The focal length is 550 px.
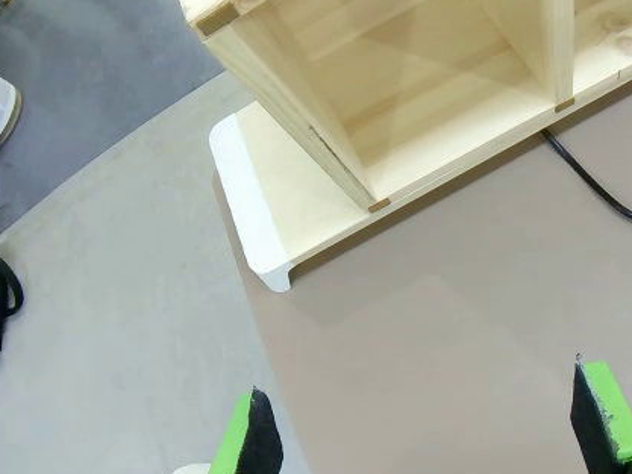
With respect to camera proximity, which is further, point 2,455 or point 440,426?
point 2,455

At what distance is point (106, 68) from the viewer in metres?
2.064

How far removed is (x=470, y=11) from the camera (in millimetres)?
504

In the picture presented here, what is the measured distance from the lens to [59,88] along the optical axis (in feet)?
7.106

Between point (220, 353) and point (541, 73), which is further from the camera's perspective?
point (220, 353)

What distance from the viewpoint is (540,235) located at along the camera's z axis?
0.479m

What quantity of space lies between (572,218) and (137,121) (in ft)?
5.615

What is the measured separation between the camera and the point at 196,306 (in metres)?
1.555

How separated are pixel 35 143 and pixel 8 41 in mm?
919

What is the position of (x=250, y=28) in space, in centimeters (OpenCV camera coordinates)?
(-3.8, -11.6, 28.9)

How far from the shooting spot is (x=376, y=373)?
0.506 meters

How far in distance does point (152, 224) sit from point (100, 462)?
780 mm

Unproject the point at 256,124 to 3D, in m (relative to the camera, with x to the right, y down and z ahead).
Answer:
(-0.064, -0.120, 0.580)

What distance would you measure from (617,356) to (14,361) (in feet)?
6.623

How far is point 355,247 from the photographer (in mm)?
549

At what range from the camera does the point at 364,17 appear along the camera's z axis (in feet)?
1.708

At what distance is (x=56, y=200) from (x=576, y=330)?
1956 mm

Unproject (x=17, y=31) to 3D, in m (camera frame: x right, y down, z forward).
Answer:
(-1.643, -1.100, 2.538)

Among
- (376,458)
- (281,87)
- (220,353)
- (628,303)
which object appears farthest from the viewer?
(220,353)

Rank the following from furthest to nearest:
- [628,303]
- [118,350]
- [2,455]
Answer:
1. [2,455]
2. [118,350]
3. [628,303]

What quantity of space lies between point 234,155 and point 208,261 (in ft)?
3.415

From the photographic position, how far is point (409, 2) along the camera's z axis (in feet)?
1.705

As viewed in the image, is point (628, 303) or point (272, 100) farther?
point (628, 303)
